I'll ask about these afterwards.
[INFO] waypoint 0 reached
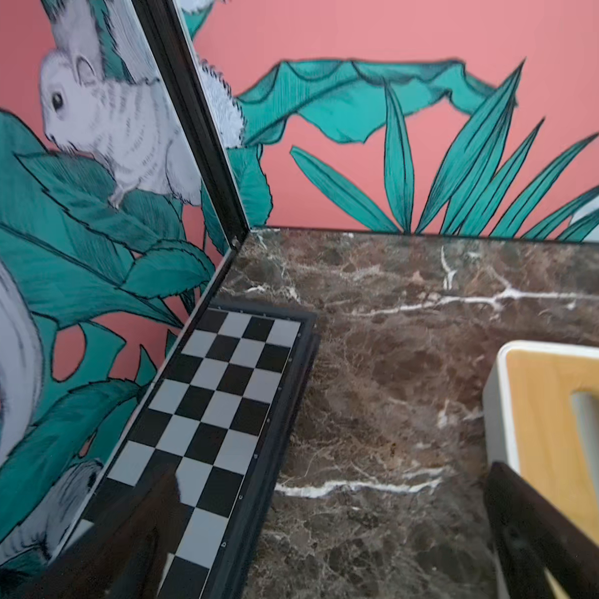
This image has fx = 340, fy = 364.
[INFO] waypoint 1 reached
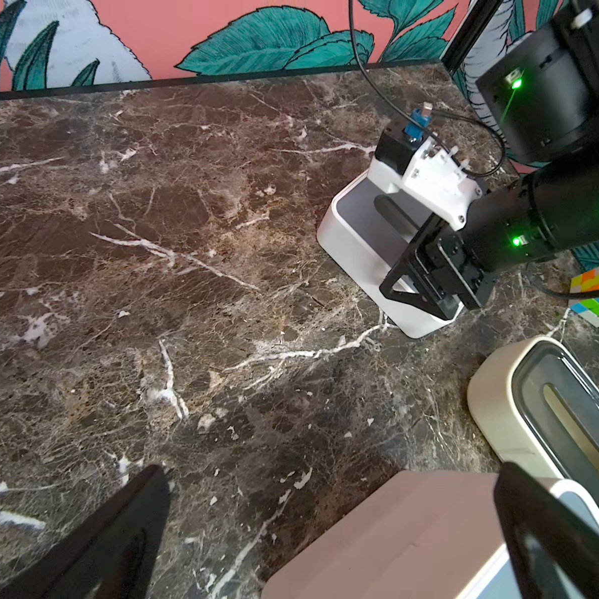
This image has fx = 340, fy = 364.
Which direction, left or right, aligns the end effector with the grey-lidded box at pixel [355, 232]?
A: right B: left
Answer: A
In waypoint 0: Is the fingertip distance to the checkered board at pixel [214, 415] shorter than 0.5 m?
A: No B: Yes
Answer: B
